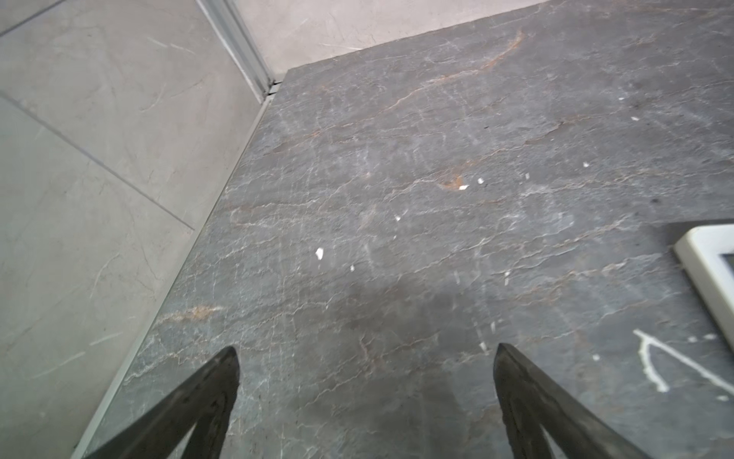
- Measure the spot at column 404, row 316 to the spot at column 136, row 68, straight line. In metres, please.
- approx 0.393 metres
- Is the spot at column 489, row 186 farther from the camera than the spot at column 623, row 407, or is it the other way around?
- The spot at column 489, row 186 lies farther out.
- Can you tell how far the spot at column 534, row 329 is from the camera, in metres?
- The camera is 0.147 metres from the spot at column 534, row 329.
